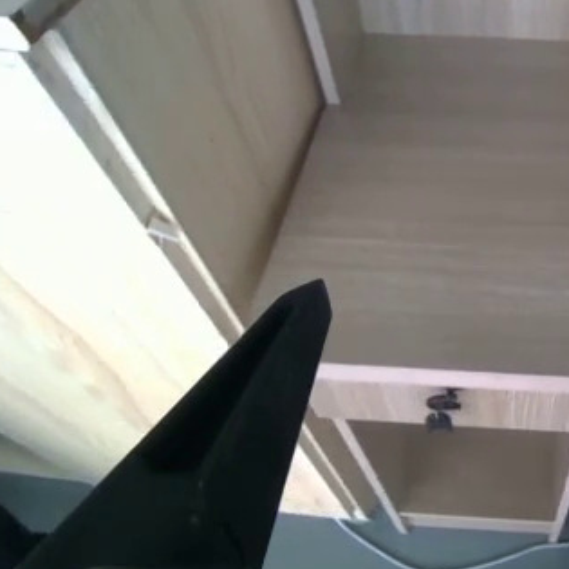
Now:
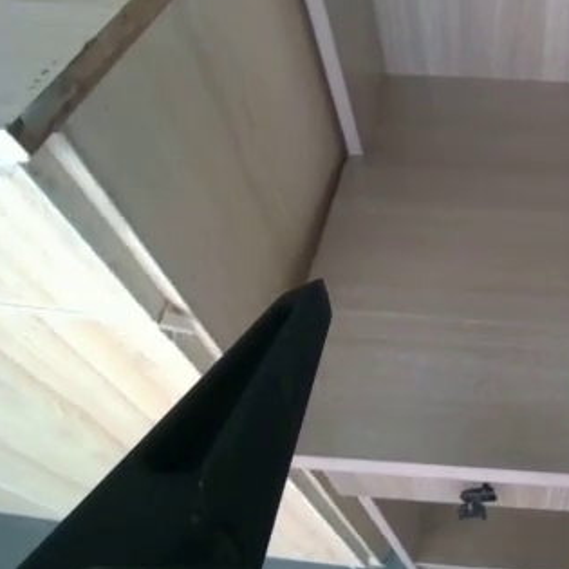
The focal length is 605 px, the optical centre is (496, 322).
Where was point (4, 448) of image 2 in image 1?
[3, 386]
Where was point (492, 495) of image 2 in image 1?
[456, 403]
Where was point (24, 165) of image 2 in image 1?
[24, 55]
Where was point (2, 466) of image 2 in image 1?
[1, 410]
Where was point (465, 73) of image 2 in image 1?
[437, 31]
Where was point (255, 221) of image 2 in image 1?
[236, 150]
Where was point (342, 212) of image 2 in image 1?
[320, 154]
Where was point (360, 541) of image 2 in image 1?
[344, 488]
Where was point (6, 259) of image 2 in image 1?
[8, 160]
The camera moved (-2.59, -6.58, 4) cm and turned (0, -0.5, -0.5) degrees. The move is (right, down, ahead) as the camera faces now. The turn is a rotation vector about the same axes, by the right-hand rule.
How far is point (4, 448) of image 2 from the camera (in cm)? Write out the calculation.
In image 1: (3, 386)
Lens distortion: small
Corrected for the turn = (3, 386) rotated by (0, 0.5, 0.5) degrees = (11, 381)
Parallax in y = 381 − 448 = -67 px
Pixels from centre = 381 − 322 = 59 px
Depth = (focal length × move down − pixels from centre × move ahead) / parallax = (605 × (-6.58) − 59 × 4) / (-67) = (-3980.9 − 236) / (-67) = -4216.9 / (-67) = 62.9 cm
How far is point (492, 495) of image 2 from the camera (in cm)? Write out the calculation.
In image 1: (456, 403)
Lens distortion: small
Corrected for the turn = (456, 403) rotated by (0, 0.5, 0.5) degrees = (461, 403)
Parallax in y = 403 − 495 = -92 px
Pixels from centre = 403 − 322 = 81 px
Depth = (focal length × move down − pixels from centre × move ahead) / parallax = (605 × (-6.58) − 81 × 4) / (-92) = (-3980.9 − 324) / (-92) = -4304.9 / (-92) = 46.8 cm
